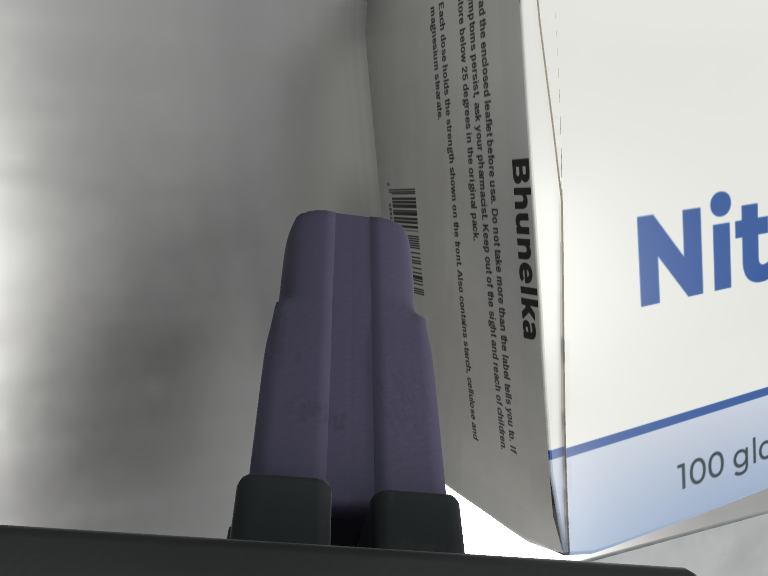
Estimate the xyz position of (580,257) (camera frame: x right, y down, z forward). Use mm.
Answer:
(35, -5, 130)

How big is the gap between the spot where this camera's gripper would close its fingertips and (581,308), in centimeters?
4.4

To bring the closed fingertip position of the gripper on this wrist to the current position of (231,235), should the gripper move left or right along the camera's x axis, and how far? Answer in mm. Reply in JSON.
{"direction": "left", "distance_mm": 29}

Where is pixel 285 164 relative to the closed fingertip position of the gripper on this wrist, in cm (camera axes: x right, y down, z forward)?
(-1.6, -2.2, 4.3)

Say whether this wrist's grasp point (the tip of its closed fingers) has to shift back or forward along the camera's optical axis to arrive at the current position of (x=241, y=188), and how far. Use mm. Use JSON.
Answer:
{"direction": "forward", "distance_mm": 39}

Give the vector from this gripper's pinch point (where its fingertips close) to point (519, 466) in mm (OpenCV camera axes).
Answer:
(33, 42, 13)

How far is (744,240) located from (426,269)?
66 mm

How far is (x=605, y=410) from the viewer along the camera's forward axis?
13.7 centimetres

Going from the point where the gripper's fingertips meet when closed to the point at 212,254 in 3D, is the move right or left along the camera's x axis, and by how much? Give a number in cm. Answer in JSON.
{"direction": "left", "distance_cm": 3.3}

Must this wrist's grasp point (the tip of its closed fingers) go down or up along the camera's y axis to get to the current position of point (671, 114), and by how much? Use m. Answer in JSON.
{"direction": "up", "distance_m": 0.025}

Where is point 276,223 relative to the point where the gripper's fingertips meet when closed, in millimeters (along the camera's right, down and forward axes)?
(-19, -9, 44)

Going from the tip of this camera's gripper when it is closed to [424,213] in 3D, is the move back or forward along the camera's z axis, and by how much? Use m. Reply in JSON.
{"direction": "forward", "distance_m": 0.031}

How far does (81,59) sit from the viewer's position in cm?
15.2

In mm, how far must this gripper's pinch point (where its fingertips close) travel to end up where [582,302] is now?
44

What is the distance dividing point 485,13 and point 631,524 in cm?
10.0

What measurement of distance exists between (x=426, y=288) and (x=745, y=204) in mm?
68

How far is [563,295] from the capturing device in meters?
0.13

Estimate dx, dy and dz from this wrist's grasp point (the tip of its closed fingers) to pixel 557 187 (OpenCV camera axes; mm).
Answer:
(37, -11, -2)

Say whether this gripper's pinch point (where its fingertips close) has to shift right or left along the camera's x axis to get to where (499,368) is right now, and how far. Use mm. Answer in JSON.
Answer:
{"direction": "right", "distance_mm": 29}

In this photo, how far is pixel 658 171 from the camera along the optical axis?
136 mm
